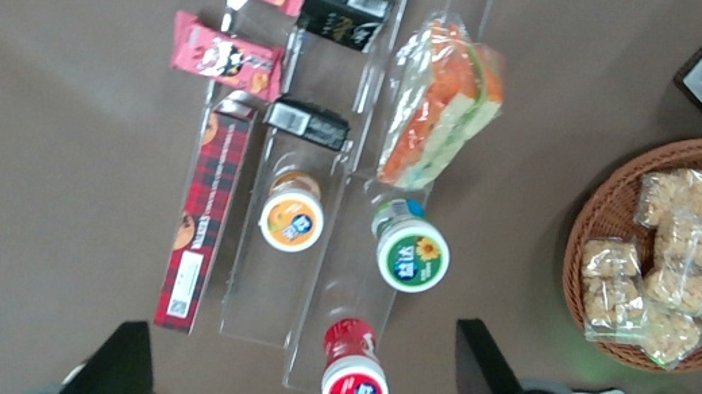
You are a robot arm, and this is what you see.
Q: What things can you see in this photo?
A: There is a wrapped sandwich, three white-lidded containers, a long red plaid box, a pink snack packet, small black packages, clear plastic trays and a wicker basket of wrapped snacks.
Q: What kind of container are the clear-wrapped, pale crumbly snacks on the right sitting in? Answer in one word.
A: Basket
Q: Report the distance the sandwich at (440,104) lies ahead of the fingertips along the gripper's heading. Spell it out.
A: two hundred twenty-five millimetres
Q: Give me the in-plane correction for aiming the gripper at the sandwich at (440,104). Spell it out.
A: eighty millimetres right, fifty-five millimetres up
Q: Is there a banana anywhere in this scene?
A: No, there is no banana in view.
